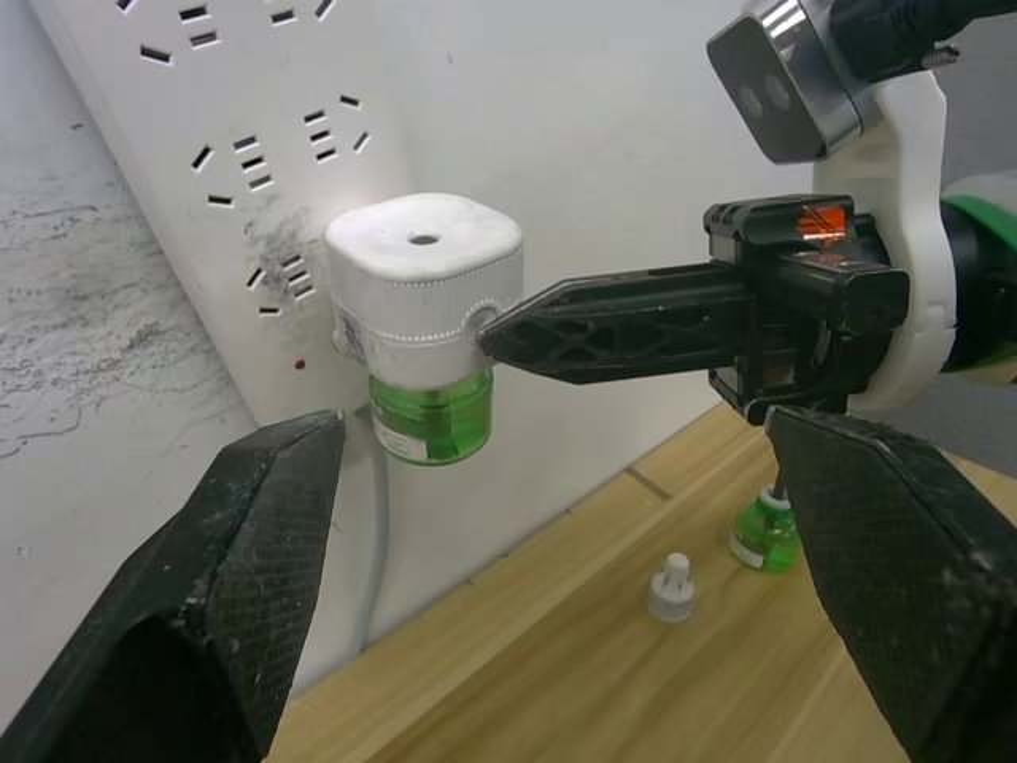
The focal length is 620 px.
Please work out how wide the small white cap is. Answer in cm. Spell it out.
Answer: three centimetres
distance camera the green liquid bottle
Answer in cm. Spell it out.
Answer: nineteen centimetres
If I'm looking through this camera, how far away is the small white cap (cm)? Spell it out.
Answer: thirty-six centimetres
